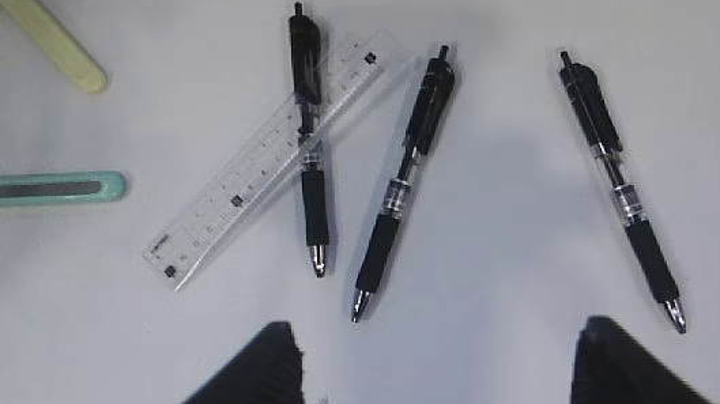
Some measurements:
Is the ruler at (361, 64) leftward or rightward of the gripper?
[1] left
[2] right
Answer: 1
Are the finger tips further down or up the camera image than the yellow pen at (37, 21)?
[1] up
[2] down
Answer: 2
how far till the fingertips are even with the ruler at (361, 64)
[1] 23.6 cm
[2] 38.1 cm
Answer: 1
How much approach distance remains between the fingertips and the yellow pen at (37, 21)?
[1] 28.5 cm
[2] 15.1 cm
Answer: 1
